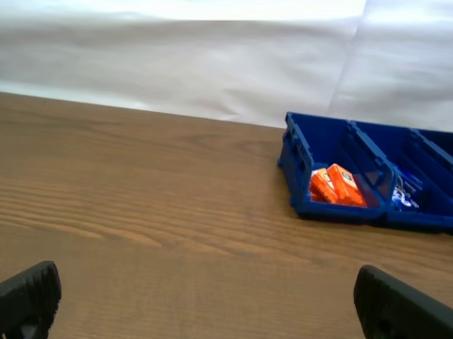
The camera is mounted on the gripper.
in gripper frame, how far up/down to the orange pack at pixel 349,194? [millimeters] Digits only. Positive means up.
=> -119
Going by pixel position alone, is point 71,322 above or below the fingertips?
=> below
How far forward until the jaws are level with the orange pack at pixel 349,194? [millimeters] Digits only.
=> 261
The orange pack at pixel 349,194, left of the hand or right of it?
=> right
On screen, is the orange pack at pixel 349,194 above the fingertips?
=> yes
